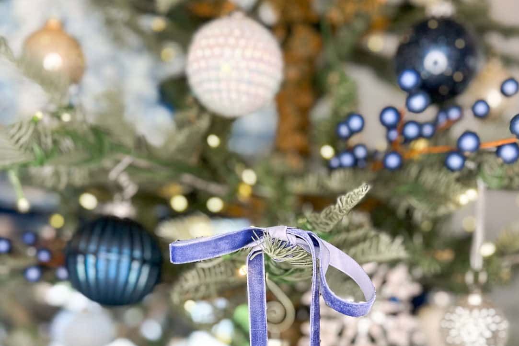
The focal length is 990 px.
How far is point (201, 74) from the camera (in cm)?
83.9
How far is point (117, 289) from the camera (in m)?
0.845
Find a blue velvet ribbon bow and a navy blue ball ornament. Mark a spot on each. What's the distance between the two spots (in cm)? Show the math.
Blue velvet ribbon bow: at (260, 342), depth ≈ 67.2 cm
Navy blue ball ornament: at (113, 260), depth ≈ 83.2 cm
Difference in the image plane ≈ 14.4 cm
Depth difference = 83.2 - 67.2 = 16.0 cm
Distance = sqrt(difference in the image plane^2 + depth difference^2) = sqrt(14.4^2 + 16.0^2) = 21.5 cm
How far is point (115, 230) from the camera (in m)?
0.845
